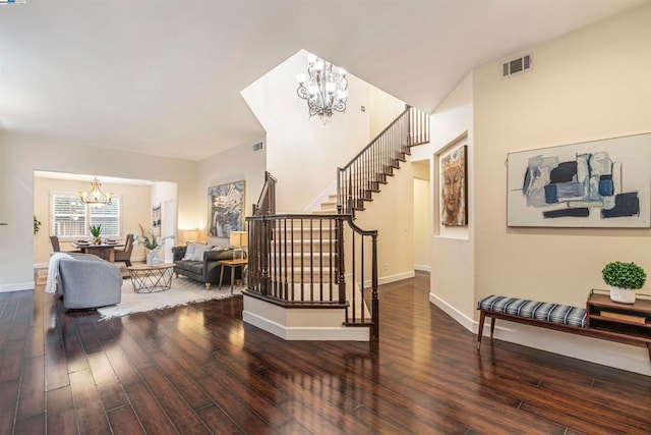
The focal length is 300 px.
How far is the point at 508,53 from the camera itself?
10.7 ft

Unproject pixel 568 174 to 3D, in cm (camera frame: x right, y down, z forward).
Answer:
(235, -41, 293)

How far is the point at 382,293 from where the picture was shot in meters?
5.49

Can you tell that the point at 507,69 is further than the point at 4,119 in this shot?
No

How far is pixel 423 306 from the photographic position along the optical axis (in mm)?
4734

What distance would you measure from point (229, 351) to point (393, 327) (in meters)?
1.95

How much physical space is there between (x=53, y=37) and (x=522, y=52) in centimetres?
481

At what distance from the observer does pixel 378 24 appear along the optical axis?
2828 mm

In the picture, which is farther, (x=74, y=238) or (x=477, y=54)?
(x=74, y=238)

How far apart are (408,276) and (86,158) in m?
7.91

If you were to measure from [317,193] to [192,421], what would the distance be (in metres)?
5.32

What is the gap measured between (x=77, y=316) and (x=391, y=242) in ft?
17.8

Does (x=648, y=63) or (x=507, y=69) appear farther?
(x=507, y=69)

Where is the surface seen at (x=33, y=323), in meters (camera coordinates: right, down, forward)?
(-3.86, 1.39, 3.98)

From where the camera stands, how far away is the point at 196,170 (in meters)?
8.75

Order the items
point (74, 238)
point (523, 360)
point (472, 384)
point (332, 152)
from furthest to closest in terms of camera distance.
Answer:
point (74, 238)
point (332, 152)
point (523, 360)
point (472, 384)

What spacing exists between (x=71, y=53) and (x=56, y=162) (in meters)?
4.57

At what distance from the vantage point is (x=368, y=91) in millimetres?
7902

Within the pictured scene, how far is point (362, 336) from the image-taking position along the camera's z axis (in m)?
3.32

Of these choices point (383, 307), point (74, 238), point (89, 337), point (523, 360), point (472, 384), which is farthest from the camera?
point (74, 238)

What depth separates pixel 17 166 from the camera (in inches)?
244

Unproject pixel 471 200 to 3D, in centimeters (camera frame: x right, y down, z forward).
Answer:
(179, -21, 370)

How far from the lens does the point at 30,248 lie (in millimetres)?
6262
